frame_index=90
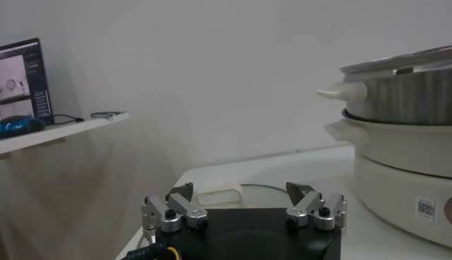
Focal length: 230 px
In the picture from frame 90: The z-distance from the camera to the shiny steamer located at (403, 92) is 249 mm.
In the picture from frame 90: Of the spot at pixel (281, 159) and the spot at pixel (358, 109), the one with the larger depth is the spot at pixel (281, 159).
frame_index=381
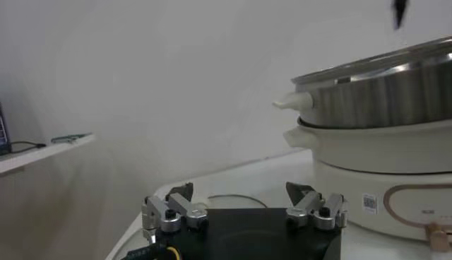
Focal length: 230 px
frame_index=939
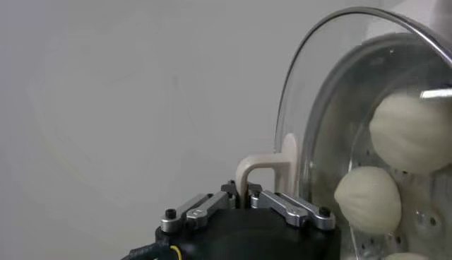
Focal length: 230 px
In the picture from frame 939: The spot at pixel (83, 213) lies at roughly 538 mm from the camera.
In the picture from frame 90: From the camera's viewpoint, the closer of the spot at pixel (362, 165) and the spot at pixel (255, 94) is the spot at pixel (362, 165).
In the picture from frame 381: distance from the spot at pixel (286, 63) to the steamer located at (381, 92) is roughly 449 mm
